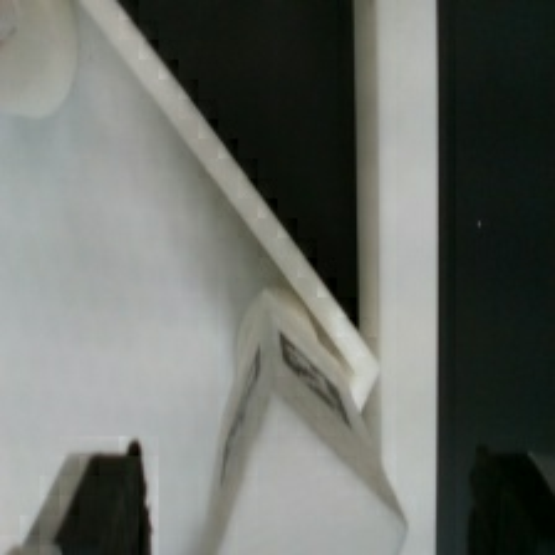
Say the depth of the surface at (514, 234).
16.6 centimetres
From the camera, how far is the surface at (541, 251)?
16.7 centimetres
I'd like to know the distance between the surface at (514, 234) and the surface at (519, 209).
0.6 centimetres
How far does the camera sit from the surface at (105, 189)?
15.0 centimetres
Please compute the straight-line distance between the surface at (296, 308) and the surface at (474, 385).
8.7 centimetres
If you stretched a string from the surface at (541, 251) straight to the surface at (226, 390), how long would it be?
13.7 centimetres
Please tell me the depth of the surface at (474, 385) as seen from the camera.
17.0 centimetres
